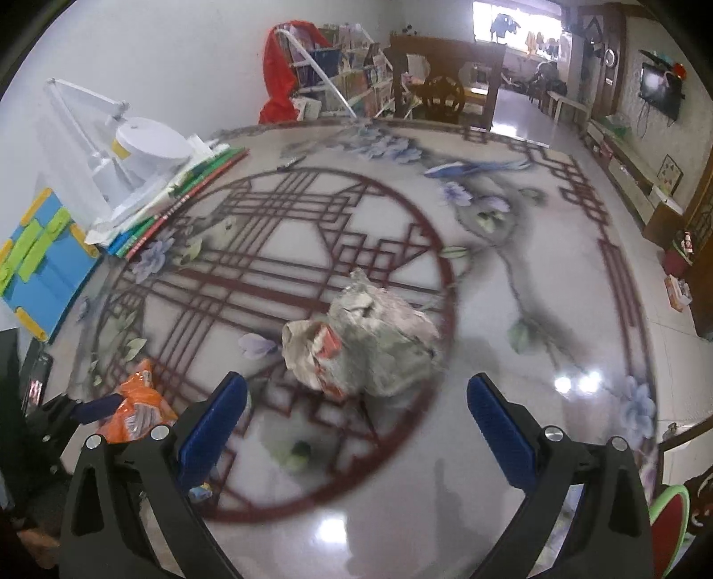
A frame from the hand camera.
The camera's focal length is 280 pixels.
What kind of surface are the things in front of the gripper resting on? They are on a glossy tabletop printed with flowers and a brown lattice pattern.
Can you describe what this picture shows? A gripper with blue-padded fingers reaches toward a crumpled wad of paper on a decorated table, with a white desk lamp, books and a living area beyond.
Does the crumpled newspaper wad at (366, 339) have a width larger than 200 millimetres? Return a boolean. False
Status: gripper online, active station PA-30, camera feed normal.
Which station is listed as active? Station PA-30
